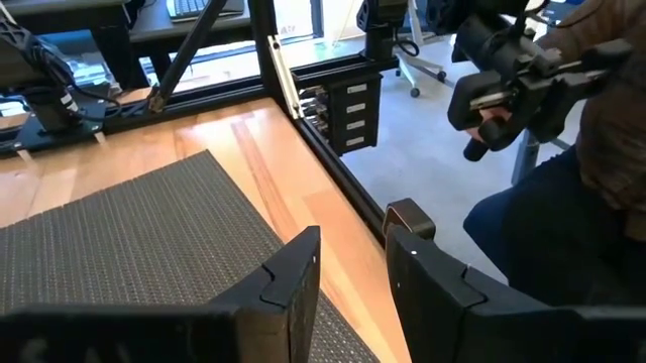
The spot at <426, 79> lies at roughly 99.9 inches from the camera.
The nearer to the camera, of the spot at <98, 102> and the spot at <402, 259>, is the spot at <402, 259>.
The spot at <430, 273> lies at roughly 3.0 inches from the camera.
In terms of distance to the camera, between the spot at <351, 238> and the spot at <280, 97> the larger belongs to the spot at <280, 97>.
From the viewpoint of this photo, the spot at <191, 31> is 20.4 inches away.
